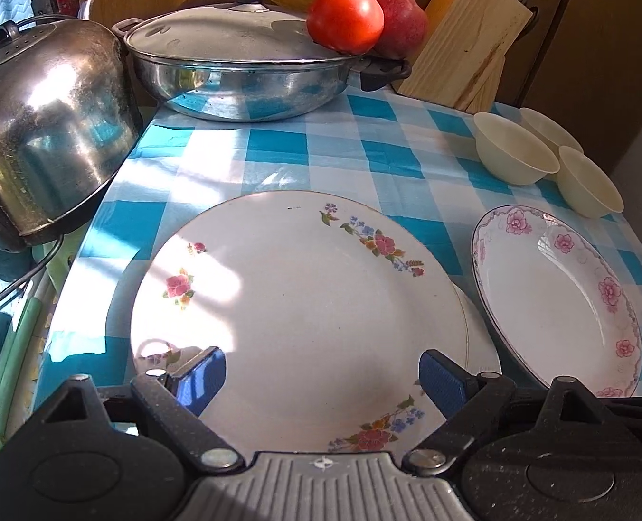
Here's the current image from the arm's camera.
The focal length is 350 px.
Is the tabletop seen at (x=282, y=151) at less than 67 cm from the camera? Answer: yes
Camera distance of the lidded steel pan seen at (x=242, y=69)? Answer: 25.0 cm
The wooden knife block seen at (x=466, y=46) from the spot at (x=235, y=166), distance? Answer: 35.6 cm
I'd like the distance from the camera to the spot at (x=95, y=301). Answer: 18.5 cm
